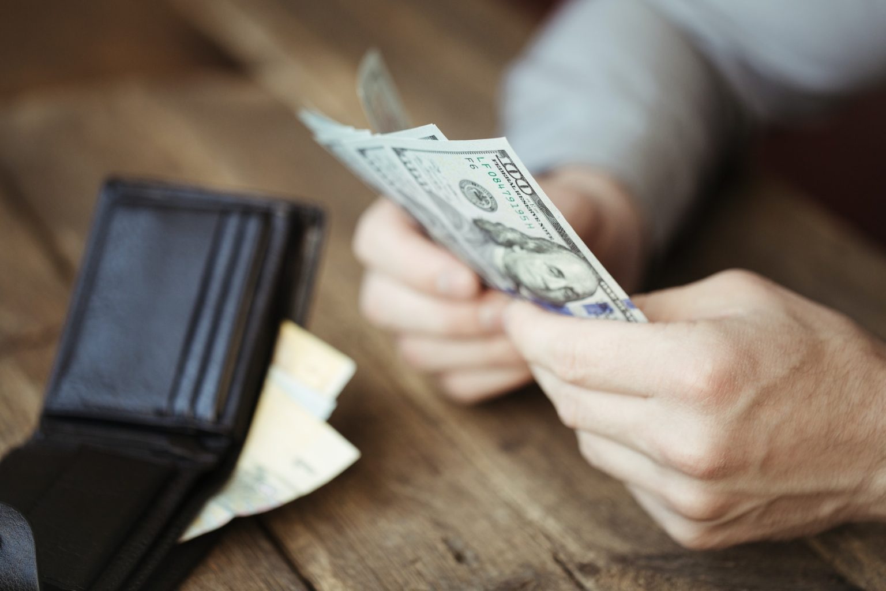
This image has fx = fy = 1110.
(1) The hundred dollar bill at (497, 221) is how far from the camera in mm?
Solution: 391 mm
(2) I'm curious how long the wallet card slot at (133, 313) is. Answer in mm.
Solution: 88 mm
